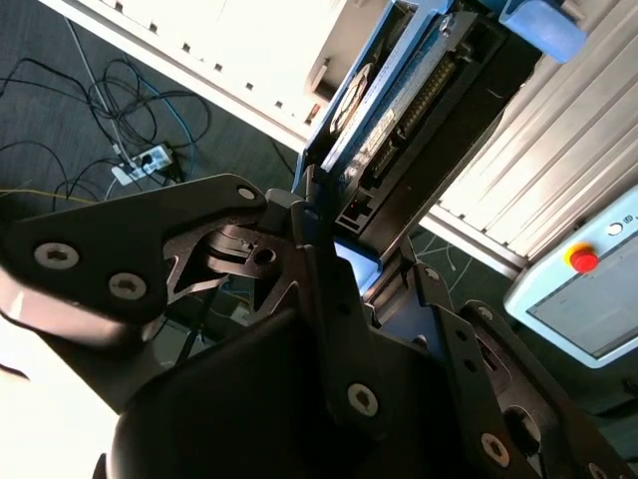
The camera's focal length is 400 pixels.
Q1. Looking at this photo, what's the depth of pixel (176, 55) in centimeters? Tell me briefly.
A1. The depth is 45.1 cm.

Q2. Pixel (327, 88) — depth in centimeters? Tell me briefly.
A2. It's about 44.1 cm away.

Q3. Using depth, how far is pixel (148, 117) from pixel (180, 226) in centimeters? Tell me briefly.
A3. Straight line: 144.9 cm.

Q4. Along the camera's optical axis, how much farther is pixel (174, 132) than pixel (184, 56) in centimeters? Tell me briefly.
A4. by 92.9 cm

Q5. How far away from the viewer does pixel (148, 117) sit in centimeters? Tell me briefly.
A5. Maybe 135.9 cm.

